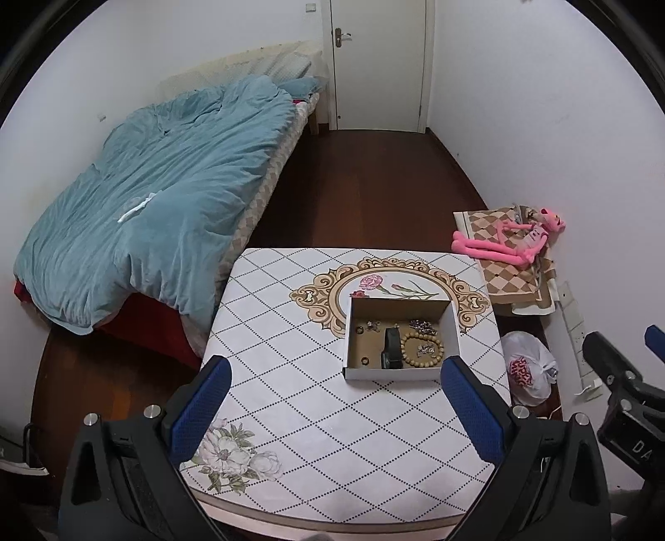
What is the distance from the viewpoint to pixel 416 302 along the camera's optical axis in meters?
0.412

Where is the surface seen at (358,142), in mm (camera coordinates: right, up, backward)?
(204, 1201, -1948)

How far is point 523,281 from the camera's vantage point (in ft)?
2.490

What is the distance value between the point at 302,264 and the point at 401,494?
48.6 centimetres

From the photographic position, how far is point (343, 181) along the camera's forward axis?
1557mm

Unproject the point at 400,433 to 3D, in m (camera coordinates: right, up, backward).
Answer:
(0.105, -0.237, -0.342)

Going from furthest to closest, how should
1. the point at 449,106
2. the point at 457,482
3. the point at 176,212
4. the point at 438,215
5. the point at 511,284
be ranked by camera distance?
the point at 449,106
the point at 438,215
the point at 511,284
the point at 176,212
the point at 457,482

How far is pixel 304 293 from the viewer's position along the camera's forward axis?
510mm

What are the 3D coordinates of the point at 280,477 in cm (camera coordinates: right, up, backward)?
(-8.3, -30.1, -30.4)

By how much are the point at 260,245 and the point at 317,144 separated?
1254mm

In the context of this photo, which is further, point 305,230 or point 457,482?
point 305,230

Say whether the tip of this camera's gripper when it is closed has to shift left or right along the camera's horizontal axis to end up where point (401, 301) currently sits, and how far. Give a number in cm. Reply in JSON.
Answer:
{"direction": "right", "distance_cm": 11.1}

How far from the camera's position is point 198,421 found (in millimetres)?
76

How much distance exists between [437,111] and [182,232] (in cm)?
228.2

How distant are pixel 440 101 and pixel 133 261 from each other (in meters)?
2.324

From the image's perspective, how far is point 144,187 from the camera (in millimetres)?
676

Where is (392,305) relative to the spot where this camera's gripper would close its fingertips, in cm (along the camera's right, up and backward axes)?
(9.9, -0.3, -29.2)

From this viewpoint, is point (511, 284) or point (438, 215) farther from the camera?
point (438, 215)

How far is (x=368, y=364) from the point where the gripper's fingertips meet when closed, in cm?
30.8

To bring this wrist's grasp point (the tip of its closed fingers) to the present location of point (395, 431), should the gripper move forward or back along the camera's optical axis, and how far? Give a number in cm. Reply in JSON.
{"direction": "forward", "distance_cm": 21.4}

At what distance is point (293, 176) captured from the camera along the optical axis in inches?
63.74

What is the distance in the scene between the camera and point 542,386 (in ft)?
1.956

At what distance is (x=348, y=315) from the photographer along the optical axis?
0.394 m

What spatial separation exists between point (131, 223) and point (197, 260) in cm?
18.9

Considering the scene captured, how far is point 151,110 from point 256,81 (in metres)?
0.917

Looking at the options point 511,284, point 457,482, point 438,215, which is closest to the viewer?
point 457,482

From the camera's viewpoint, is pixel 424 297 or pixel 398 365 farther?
pixel 424 297
